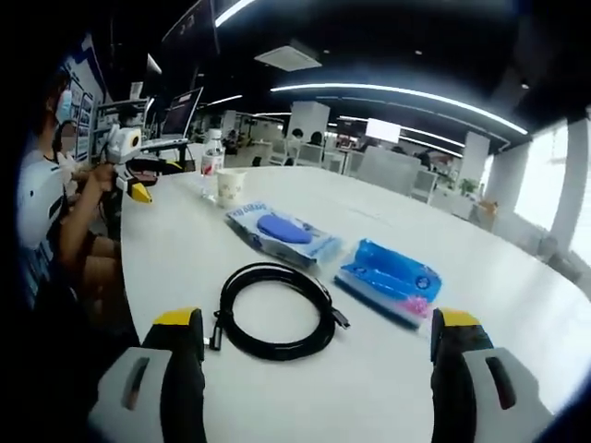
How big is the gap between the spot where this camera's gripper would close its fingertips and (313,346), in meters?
0.063

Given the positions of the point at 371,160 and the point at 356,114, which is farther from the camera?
the point at 356,114

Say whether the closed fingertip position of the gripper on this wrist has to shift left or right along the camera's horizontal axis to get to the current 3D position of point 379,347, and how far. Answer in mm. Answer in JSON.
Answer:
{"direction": "right", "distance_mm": 58}

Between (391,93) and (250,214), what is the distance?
504.6 centimetres

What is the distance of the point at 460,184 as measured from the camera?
2.831m

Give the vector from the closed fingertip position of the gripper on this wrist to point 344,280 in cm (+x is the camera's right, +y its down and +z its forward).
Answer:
(2.9, 1.7, 12.1)

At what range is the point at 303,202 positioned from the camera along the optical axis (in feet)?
1.817

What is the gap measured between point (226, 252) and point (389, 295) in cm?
23.7

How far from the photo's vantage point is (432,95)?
2826 millimetres

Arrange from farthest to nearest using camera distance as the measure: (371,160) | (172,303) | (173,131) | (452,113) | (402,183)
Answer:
(452,113) > (371,160) > (402,183) > (173,131) > (172,303)

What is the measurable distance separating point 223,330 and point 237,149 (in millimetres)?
5448

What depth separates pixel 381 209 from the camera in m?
0.648

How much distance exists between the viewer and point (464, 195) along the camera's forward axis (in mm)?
2613

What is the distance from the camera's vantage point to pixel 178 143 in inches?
24.09

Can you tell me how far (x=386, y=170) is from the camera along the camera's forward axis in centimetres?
138.1

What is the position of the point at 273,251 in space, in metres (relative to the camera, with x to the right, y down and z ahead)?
(-0.060, 0.039, 0.289)

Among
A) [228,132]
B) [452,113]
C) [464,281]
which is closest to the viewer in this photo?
[464,281]

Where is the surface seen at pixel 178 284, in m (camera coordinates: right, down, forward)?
(-0.167, 0.073, 0.192)

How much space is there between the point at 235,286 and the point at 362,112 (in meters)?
5.722

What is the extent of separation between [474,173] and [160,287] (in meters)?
6.406

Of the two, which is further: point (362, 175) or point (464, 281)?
point (362, 175)

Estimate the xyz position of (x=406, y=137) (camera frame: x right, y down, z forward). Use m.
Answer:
(2.625, -2.478, 4.724)

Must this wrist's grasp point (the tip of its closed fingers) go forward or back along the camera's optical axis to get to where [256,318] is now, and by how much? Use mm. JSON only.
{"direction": "forward", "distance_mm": 56}

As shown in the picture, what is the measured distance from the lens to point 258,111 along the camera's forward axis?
470.6 centimetres

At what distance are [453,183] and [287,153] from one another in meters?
4.565

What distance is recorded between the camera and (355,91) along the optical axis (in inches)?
162.65

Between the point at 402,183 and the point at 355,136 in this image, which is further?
the point at 355,136
